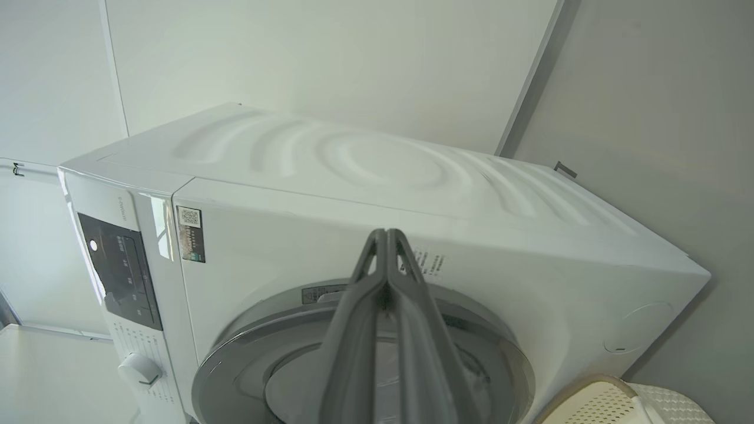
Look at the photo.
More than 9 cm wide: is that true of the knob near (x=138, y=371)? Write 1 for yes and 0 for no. 0
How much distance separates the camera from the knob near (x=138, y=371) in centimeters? 39.1
